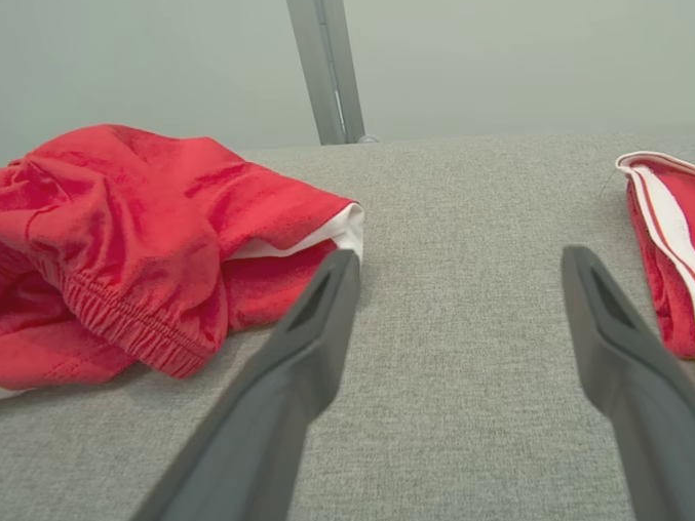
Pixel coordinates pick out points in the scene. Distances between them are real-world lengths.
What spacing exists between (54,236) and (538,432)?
8.18 inches

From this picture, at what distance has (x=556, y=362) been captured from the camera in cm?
22.2

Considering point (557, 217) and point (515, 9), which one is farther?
point (515, 9)

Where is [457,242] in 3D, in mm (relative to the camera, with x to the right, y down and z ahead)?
(67, -11, 305)

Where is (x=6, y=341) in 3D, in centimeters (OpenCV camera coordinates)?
(-15.4, 3.6, 26.1)

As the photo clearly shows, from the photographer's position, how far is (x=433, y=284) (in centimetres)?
27.8

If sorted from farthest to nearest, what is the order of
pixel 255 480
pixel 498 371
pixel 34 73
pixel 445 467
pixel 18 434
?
pixel 34 73, pixel 18 434, pixel 498 371, pixel 445 467, pixel 255 480

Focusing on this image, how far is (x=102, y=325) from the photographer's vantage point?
0.745 feet

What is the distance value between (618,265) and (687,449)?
0.757 ft

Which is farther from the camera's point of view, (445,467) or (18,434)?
(18,434)

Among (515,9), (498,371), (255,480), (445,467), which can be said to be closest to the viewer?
(255,480)

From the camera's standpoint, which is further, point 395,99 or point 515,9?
point 395,99

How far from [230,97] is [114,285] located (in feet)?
2.074

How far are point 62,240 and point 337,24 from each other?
595 mm

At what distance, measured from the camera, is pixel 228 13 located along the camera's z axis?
71.9 centimetres

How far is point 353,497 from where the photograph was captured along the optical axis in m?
0.199

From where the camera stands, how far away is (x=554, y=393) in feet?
0.692

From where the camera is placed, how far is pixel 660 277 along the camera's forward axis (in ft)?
0.795

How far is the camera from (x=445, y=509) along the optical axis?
0.188m

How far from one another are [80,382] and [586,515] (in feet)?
0.739

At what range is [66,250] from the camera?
0.224 meters

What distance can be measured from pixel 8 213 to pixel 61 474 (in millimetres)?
109

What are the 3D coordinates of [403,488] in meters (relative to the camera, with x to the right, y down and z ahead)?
(0.022, 0.086, 0.197)
